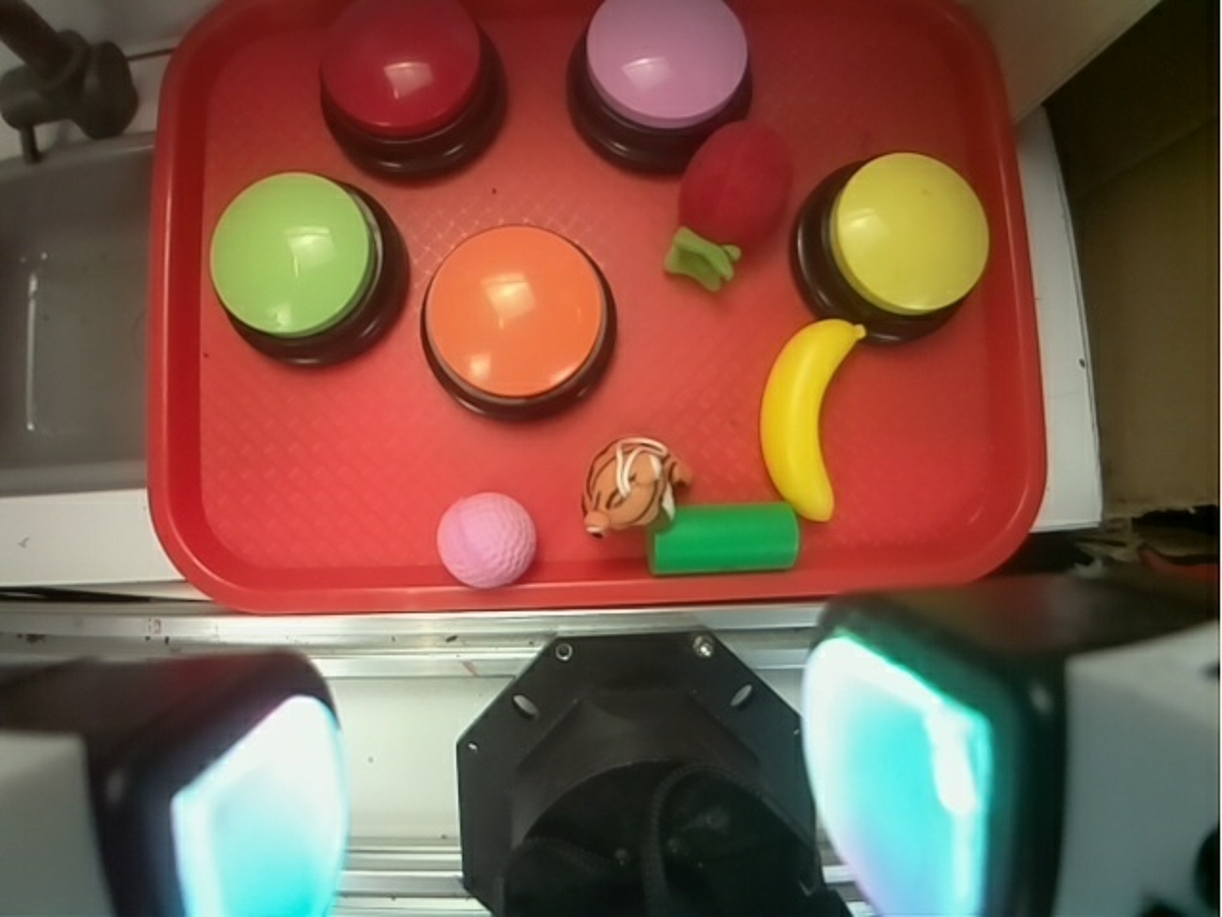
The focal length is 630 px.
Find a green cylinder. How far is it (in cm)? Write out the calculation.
Location: (724, 535)
Opposite edges: (651, 541), (798, 537)
Size in pixels = √((798 − 651)² + (541 − 537)²) = 147 px
Physical size ≈ 6.2 cm
Distance from the camera = focal length × physical size ÷ size in pixels = 630 × 6.2 ÷ 147 = 26.6 cm
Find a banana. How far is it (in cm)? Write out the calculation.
Location: (800, 411)
Opposite edges: (789, 504), (820, 321)
Size in pixels = √((820 − 789)² + (504 − 321)²) = 186 px
Physical size ≈ 8.2 cm
Distance from the camera = focal length × physical size ÷ size in pixels = 630 × 8.2 ÷ 186 = 27.8 cm
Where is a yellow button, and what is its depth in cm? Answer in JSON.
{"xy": [907, 234], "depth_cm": 25.6}
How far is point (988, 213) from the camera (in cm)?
28.4
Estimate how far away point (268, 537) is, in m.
0.296
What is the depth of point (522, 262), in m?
0.261
